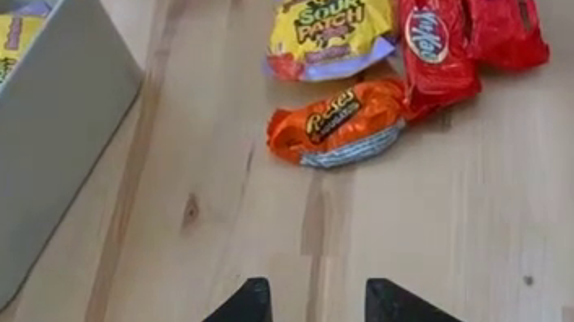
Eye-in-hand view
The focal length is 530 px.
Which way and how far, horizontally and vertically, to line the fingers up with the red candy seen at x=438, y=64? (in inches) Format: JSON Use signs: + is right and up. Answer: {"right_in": 2.7, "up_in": 1.4}
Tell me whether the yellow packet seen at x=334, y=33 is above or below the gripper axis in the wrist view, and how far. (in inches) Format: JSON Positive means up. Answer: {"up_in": 1.9}
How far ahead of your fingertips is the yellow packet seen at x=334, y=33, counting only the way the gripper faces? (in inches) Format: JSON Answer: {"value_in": 7.7}
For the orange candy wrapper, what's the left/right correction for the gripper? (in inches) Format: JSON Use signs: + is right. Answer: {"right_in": 0.6}
